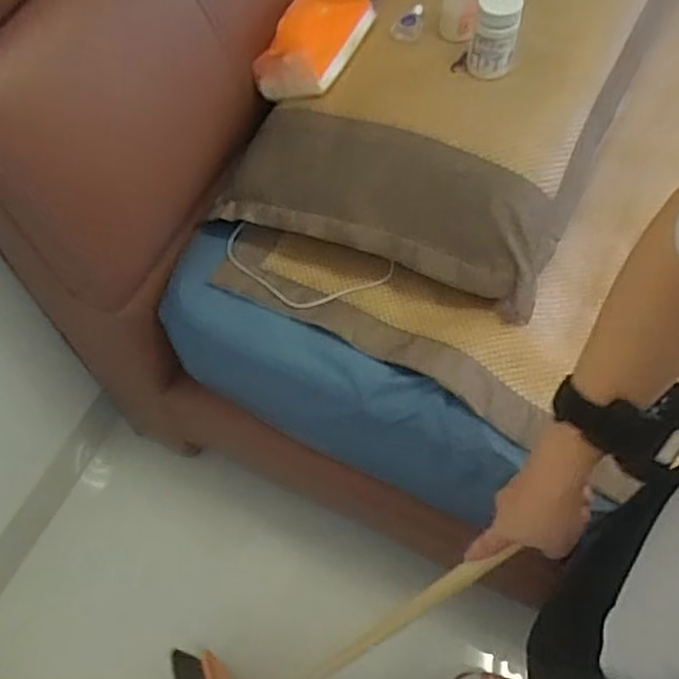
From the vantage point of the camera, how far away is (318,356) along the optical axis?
0.880 m

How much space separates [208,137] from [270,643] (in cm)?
97.7

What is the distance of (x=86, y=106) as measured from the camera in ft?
2.754

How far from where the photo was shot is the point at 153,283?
96.8 cm

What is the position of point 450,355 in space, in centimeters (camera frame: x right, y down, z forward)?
(12.8, 2.0, 84.9)

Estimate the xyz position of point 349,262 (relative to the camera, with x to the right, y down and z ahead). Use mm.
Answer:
(11, -96, 935)

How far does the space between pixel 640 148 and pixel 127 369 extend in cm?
76.7

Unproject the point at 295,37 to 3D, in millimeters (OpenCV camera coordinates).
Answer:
(-58, -379, 950)

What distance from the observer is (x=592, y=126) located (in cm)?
97.5

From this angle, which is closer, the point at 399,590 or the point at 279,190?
the point at 279,190

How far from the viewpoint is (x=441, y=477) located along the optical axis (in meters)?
0.894

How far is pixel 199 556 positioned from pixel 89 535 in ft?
0.720

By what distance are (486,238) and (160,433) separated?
2.328 ft

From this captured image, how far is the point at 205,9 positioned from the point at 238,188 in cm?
20.3

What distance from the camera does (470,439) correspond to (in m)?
0.830

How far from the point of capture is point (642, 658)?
0.398m

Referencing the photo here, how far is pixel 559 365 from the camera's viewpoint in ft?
2.767

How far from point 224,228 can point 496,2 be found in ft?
1.356

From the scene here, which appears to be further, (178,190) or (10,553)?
(10,553)

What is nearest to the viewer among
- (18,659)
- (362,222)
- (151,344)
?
(362,222)

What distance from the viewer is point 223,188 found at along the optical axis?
94.6cm

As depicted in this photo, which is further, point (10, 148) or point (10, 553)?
point (10, 553)

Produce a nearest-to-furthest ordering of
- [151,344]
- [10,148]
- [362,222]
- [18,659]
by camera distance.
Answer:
1. [10,148]
2. [362,222]
3. [151,344]
4. [18,659]
